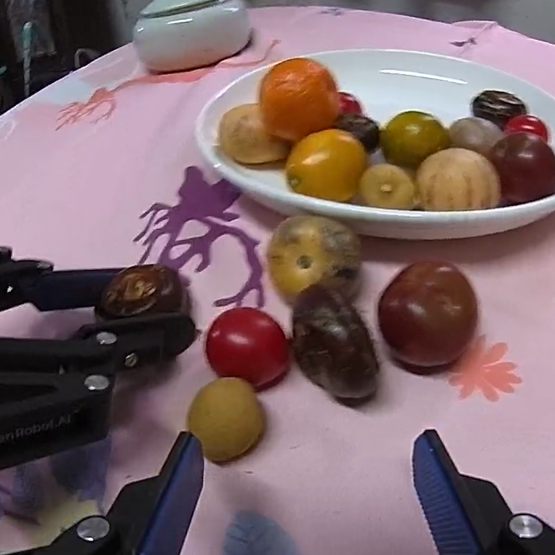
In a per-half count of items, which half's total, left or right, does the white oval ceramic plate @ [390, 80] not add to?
Left.
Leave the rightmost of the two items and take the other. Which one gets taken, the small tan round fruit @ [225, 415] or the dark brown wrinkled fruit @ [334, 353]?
The small tan round fruit.
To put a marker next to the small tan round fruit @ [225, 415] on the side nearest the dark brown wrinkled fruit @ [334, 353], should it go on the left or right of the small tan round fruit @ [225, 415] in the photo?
Right.
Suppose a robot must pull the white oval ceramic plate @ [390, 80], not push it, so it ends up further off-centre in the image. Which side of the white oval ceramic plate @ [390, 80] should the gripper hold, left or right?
Right.
